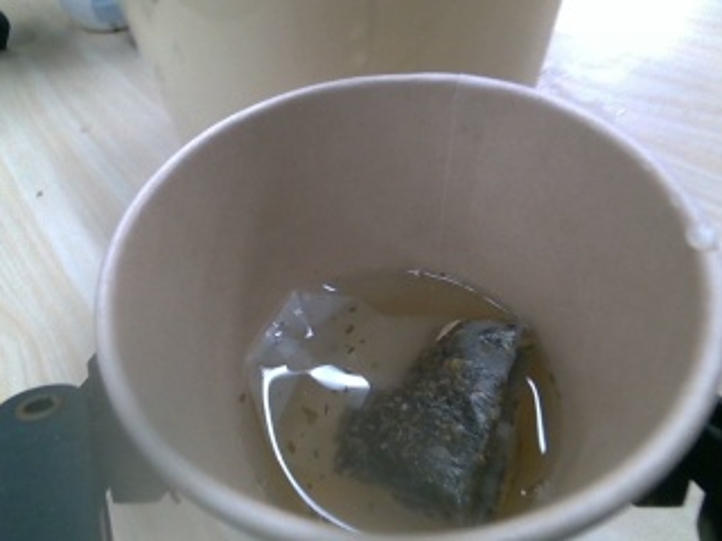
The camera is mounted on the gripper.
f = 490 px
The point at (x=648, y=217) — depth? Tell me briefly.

Roughly 0.082 m from the viewpoint.

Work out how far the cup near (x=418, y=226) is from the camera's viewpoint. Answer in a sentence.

I'd estimate 0.139 m.

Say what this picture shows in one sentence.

The picture looks down into a pale cup holding a used tea bag and a small amount of yellowish-brown liquid.

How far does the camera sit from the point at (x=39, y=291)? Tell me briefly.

Around 0.176 m.

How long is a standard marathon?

About 42.2 kilometres

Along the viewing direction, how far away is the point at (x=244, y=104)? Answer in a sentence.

Its depth is about 0.115 m.

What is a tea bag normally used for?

It is used to brew tea in hot water.

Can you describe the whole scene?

A pale paper cup stands on a light wood-grain surface, with a wet tea bag and a little liquid at the bottom. Another pale container is behind it, partly out of view. Dark gripper parts can be seen on both sides of the cup.

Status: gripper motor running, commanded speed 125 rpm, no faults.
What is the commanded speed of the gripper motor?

The commanded speed is 125 rpm.

